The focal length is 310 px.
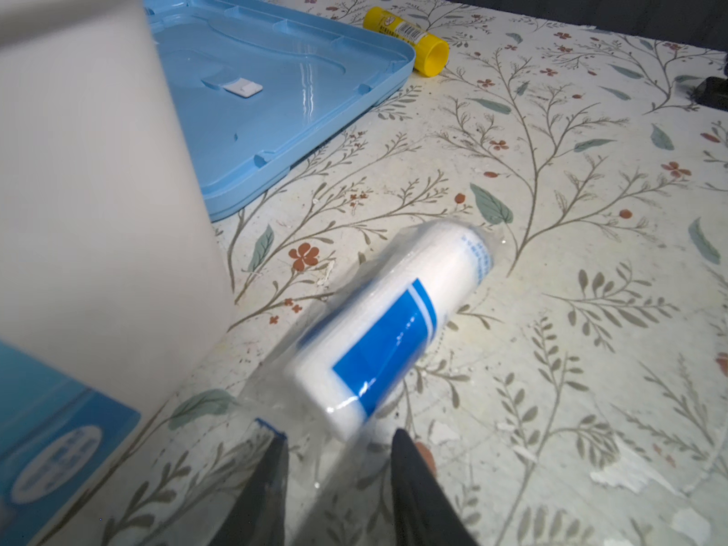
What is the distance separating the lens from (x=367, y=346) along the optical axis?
0.290ft

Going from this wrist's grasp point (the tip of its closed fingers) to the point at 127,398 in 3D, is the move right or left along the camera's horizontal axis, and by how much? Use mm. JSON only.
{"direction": "left", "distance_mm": 56}

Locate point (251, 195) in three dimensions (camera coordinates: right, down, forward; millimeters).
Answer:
(-62, -40, 164)

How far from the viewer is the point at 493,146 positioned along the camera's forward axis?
212mm

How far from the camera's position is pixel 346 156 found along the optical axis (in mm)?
198

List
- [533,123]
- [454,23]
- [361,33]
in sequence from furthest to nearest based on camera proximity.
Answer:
[454,23] > [361,33] > [533,123]

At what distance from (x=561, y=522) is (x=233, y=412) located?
10.9cm

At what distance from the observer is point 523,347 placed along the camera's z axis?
0.422ft

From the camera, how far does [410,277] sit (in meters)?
0.102

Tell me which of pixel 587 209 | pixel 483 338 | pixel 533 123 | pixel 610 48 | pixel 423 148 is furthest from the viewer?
pixel 610 48

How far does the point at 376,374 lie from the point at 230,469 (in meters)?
0.059

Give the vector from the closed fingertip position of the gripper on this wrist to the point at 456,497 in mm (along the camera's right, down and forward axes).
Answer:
(37, 15, 4)

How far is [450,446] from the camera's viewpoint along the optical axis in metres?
0.106

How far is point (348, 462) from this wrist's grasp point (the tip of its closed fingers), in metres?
0.011

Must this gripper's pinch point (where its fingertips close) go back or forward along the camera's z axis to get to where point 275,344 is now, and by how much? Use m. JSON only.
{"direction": "forward", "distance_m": 0.028}

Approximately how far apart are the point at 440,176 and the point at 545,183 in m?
0.061

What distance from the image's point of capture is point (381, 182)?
0.184 metres

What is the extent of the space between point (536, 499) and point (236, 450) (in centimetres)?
9.7

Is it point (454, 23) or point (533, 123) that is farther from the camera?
point (454, 23)

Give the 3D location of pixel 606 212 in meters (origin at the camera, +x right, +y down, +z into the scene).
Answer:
(0.131, -0.031, 0.178)

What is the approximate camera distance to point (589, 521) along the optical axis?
97mm

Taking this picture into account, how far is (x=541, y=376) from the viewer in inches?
4.81

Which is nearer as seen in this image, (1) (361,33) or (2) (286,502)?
(2) (286,502)

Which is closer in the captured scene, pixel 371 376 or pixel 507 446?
pixel 371 376

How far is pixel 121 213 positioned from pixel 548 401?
14.1 centimetres

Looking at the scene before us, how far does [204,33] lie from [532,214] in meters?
0.346

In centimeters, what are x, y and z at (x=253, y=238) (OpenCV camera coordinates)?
(-5.7, -1.6, 15.4)
